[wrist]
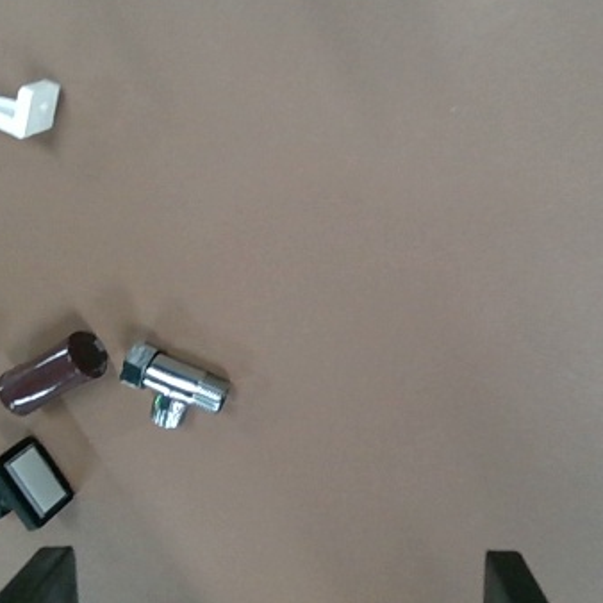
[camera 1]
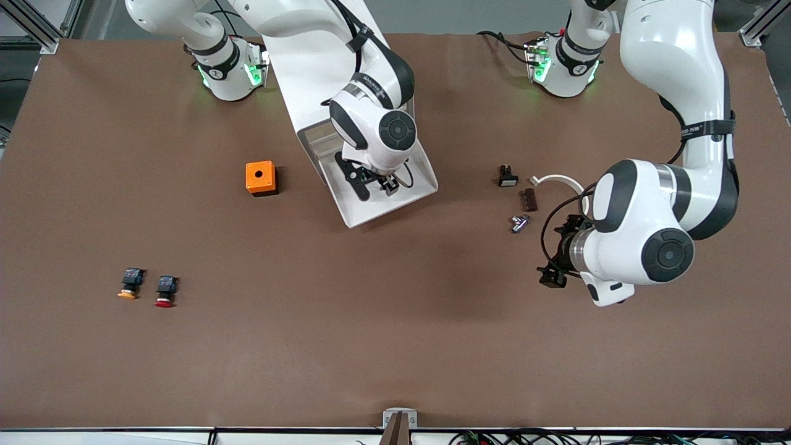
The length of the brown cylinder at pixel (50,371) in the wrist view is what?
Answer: Looks like 66 millimeters.
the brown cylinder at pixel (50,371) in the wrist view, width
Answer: Looks like 25 millimeters.
